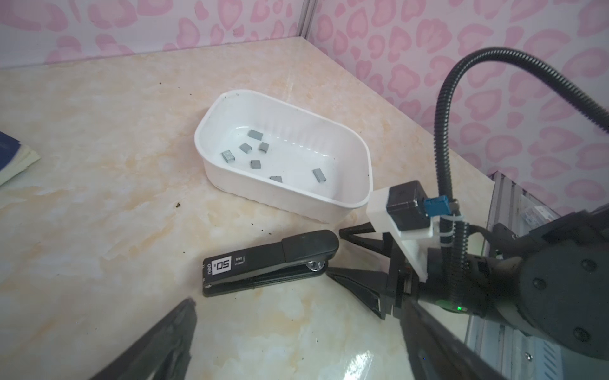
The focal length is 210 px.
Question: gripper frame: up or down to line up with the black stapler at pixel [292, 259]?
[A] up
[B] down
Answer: B

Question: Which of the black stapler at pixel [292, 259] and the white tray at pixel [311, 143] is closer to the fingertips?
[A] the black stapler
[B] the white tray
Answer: A

